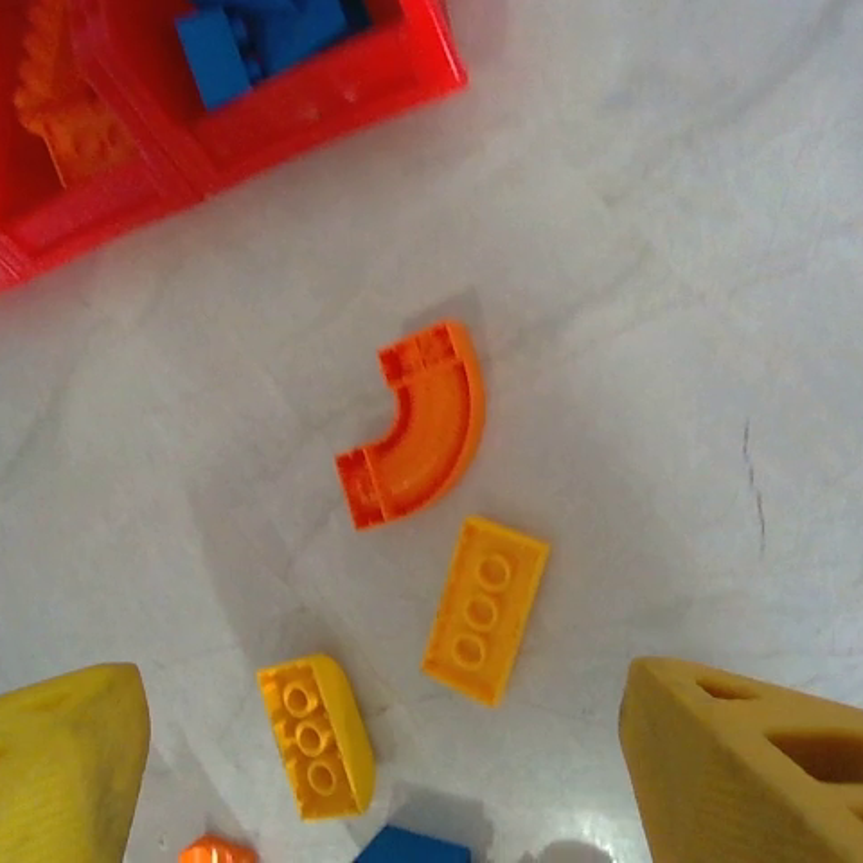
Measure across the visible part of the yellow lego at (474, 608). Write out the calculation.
Physical span ≈ 3.3 cm
Edges: (443, 598), (525, 625)
Apparent span = √((525 - 443)² + (625 - 598)²) = 86 px
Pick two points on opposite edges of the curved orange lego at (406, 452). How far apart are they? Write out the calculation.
Physical span ≈ 8.3 cm
Edges: (377, 526), (459, 324)
Apparent span = √((459 - 377)² + (526 - 324)²) = 218 px
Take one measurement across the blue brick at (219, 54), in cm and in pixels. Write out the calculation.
Physical span ≈ 2.2 cm
Edges: (191, 65), (245, 45)
Apparent span = √((245 - 191)² + (65 - 45)²) = 58 px
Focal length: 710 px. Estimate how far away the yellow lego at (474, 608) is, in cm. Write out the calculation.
Distance = focal length · physical span / apparent span = 710 · 3.3 / 86 = 27.2 cm
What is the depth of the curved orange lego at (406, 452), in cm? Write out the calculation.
Distance = focal length · physical span / apparent span = 710 · 8.3 / 218 = 27.0 cm
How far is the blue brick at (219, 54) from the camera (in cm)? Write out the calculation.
Distance = focal length · physical span / apparent span = 710 · 2.2 / 58 = 26.9 cm
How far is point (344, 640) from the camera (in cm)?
30.4
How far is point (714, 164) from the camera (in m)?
0.229
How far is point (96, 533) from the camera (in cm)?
37.8
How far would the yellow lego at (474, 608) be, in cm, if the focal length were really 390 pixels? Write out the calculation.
Distance = focal length · physical span / apparent span = 390 · 3.3 / 86 = 15.0 cm
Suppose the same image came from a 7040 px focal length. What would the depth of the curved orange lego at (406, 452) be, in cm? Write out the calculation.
Distance = focal length · physical span / apparent span = 7040 · 8.3 / 218 = 268.0 cm
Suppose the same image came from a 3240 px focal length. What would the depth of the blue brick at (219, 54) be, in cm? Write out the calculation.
Distance = focal length · physical span / apparent span = 3240 · 2.2 / 58 = 122.9 cm
